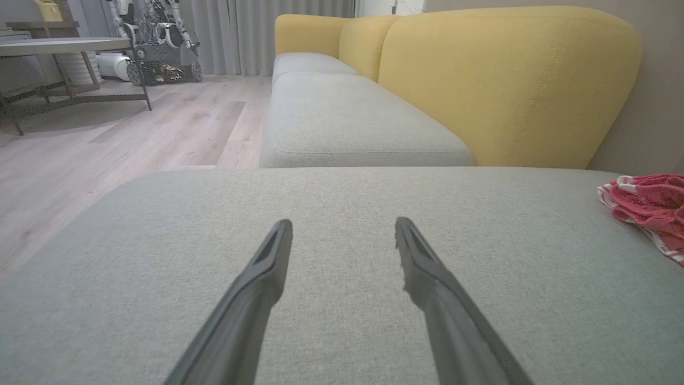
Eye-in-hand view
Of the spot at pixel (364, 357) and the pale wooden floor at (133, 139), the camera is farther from the pale wooden floor at (133, 139).
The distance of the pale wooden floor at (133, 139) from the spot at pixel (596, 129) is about 197.1 centimetres.
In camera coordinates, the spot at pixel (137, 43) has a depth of 263.8 centimetres.
